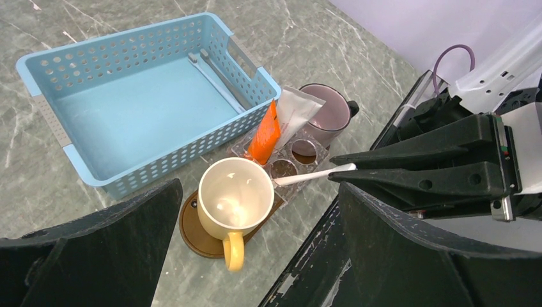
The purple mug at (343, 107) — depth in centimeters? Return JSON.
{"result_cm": 42.7}
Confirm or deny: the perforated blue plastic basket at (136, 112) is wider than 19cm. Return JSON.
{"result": true}
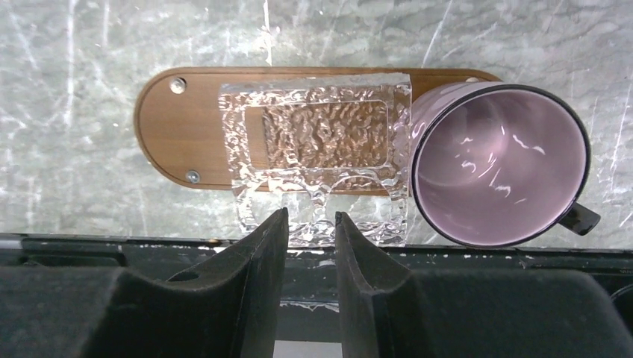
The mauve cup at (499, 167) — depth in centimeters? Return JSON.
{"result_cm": 23.6}
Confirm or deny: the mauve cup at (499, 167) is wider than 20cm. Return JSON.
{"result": false}
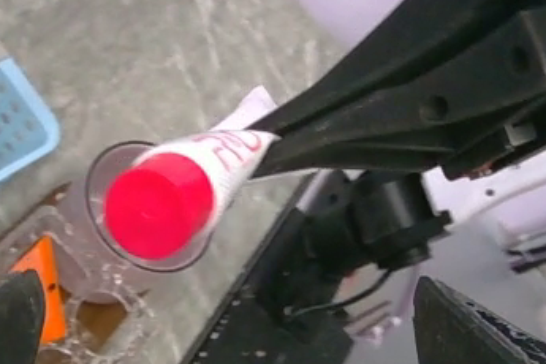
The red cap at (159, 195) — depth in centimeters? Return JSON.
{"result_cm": 18.5}
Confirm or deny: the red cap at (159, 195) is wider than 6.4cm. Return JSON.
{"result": false}
